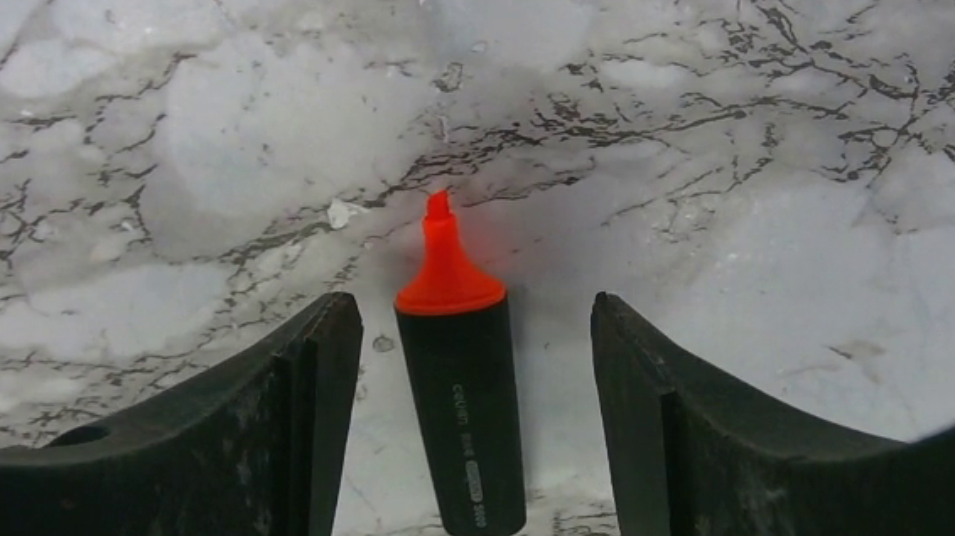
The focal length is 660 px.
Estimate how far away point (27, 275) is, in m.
0.17
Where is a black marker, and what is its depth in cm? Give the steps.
Position in the image: (453, 317)
Endpoints: (408, 372), (512, 359)
Apparent size = sqrt((512 - 408)^2 + (372 - 359)^2) = 105 px
Physical size ≈ 2.6 cm
Distance = focal length * physical size / apparent size = 660 * 2.6 / 105 = 16.3 cm
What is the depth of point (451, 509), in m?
0.18
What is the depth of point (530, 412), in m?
0.18
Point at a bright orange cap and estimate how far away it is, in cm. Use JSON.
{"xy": [449, 284], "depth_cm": 15.7}
